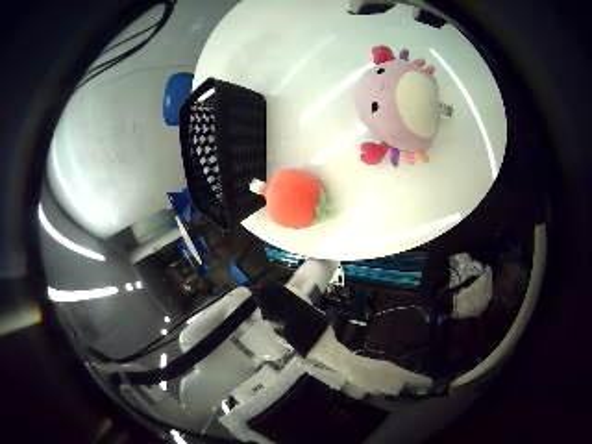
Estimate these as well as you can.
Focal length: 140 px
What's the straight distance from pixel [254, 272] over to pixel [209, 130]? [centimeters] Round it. 263 centimeters
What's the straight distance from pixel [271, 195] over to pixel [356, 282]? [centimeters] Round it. 39 centimeters
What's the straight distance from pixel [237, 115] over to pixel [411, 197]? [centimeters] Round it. 36 centimeters
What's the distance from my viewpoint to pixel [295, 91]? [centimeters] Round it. 22 centimeters
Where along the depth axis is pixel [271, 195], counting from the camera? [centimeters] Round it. 24 centimeters
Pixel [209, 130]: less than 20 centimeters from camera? nope
